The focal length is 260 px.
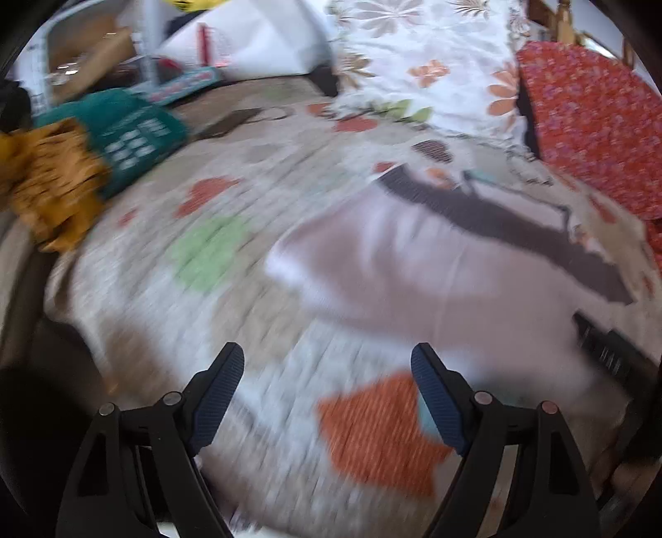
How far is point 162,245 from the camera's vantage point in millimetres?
239

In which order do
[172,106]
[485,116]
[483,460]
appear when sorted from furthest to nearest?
[172,106], [485,116], [483,460]

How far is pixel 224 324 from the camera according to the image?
0.611 feet

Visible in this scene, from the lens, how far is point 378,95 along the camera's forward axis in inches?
16.79

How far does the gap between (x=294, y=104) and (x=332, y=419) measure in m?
0.64

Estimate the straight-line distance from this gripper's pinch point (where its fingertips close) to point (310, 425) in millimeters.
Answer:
65

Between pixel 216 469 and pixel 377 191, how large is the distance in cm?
27.4

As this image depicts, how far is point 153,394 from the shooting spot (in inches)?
6.35

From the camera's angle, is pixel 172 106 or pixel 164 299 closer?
pixel 164 299

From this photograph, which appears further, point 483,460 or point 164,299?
point 164,299

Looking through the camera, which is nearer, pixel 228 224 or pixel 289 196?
pixel 228 224

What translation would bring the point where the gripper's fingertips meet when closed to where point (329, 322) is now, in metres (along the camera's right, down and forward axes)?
(0.002, -0.001, 0.053)

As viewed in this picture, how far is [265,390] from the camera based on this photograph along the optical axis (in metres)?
0.16

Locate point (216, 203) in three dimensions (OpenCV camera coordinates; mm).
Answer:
(-134, -88, 276)

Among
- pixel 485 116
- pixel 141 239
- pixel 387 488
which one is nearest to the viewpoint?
pixel 387 488

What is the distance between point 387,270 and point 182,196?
0.951 ft

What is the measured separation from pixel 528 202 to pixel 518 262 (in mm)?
151

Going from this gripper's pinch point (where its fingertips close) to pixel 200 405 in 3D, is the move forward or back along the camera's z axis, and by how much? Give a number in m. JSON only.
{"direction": "back", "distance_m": 0.063}

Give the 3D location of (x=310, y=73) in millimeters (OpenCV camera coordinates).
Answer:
(-50, -592, 566)

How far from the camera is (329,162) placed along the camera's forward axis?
0.35m

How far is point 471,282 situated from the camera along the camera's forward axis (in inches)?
7.04

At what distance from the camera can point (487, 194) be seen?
0.936ft

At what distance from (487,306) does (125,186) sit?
552mm

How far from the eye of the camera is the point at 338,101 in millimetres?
448

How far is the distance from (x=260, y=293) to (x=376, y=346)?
0.10 m

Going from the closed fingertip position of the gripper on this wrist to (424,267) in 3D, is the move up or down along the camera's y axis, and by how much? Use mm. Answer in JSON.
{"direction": "up", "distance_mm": 41}

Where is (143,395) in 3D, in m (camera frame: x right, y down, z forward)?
(-0.159, 0.103, 0.160)
